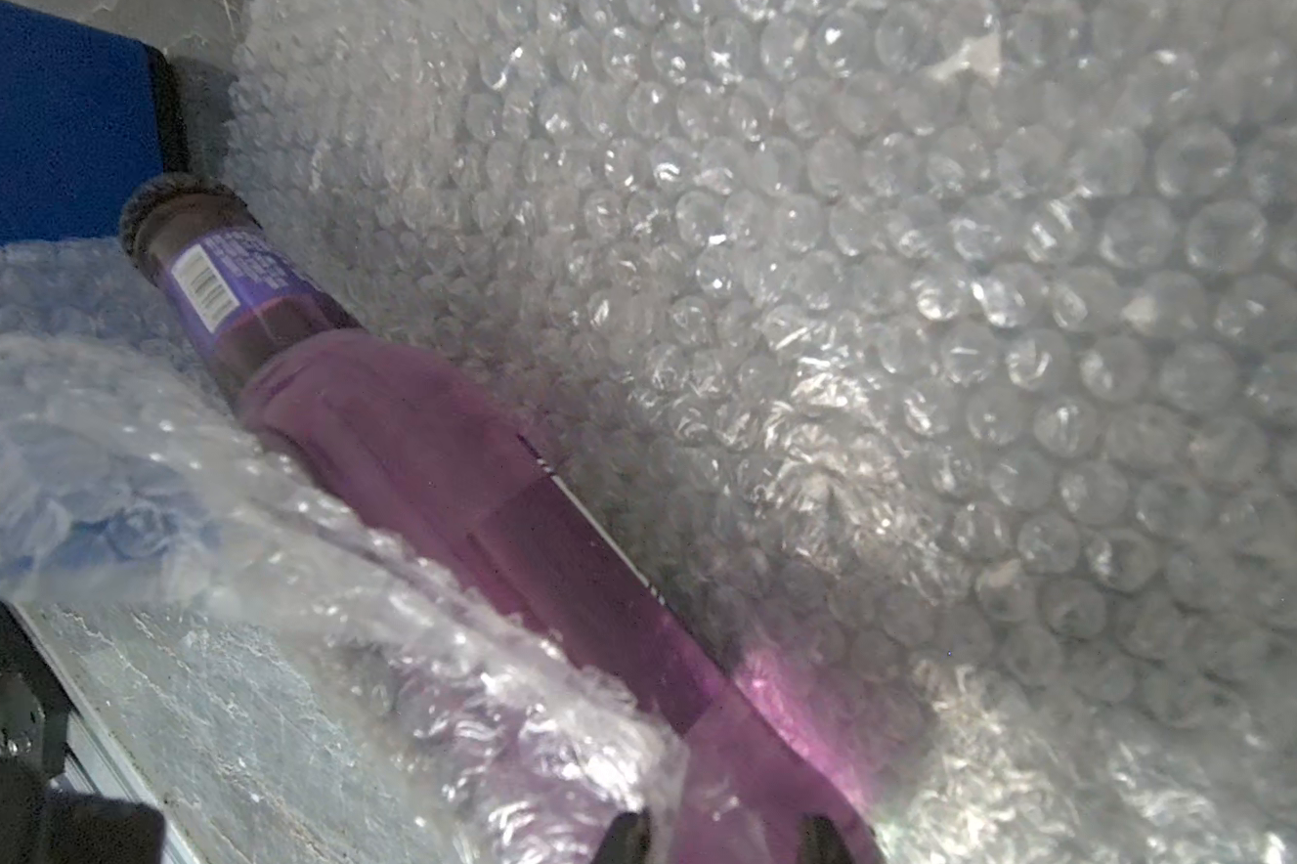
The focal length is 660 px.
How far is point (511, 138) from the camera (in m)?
0.150
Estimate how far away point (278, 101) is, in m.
0.186
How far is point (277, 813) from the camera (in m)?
0.251
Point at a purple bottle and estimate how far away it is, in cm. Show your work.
Pixel: (370, 409)
Edge pixels: (125, 208), (870, 831)
Apparent size = sqrt((870 - 125)^2 + (831 - 208)^2) = 971 px
Actual size ≈ 19.9 cm
Depth = focal length * actual size / apparent size = 660 * 19.9 / 971 = 13.5 cm
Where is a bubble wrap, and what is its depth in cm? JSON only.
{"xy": [1074, 286], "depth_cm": 10.4}
